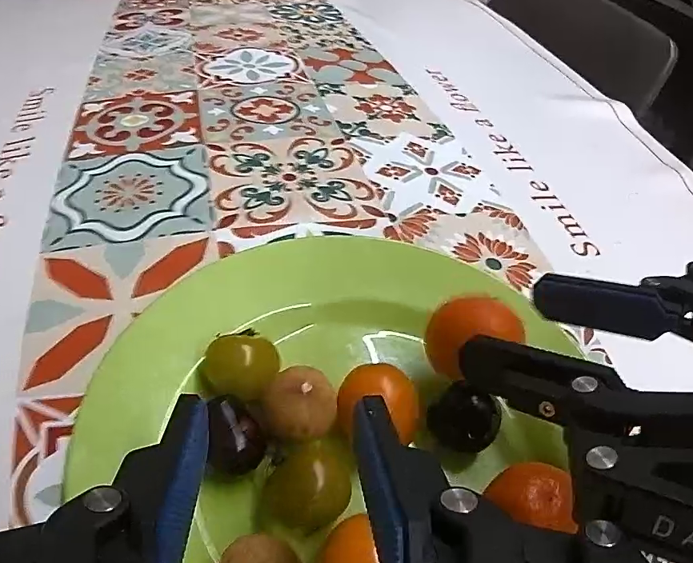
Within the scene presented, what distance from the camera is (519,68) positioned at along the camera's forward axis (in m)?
0.537

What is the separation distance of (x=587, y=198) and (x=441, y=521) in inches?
13.41

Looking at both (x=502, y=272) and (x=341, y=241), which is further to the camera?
(x=502, y=272)

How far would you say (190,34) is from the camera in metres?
0.472

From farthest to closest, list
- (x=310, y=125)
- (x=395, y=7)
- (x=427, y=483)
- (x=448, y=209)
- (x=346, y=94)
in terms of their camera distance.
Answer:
(x=395, y=7) → (x=346, y=94) → (x=310, y=125) → (x=448, y=209) → (x=427, y=483)

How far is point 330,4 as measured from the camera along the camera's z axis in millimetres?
605

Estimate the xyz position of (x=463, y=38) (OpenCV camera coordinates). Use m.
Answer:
(0.162, -0.315, 0.579)

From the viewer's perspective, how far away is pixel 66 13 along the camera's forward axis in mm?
531

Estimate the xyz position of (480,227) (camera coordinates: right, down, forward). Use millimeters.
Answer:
(84, -33, 299)

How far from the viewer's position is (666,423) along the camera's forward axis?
9.5 cm

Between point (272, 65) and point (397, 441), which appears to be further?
point (272, 65)

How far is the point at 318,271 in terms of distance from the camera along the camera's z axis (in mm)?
227

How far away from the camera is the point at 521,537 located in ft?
0.226

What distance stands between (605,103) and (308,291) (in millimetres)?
485

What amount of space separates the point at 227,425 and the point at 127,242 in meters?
0.137

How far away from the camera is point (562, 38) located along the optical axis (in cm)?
61.3

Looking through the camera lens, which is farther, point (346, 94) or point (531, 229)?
point (346, 94)

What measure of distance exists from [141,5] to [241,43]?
23.2 centimetres

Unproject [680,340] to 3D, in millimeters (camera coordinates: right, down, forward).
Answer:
(216, 36, 261)

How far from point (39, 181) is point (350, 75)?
11.33 inches

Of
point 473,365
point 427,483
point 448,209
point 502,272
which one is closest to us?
point 427,483

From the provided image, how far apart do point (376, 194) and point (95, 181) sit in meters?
0.179

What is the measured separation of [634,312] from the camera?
0.152 meters
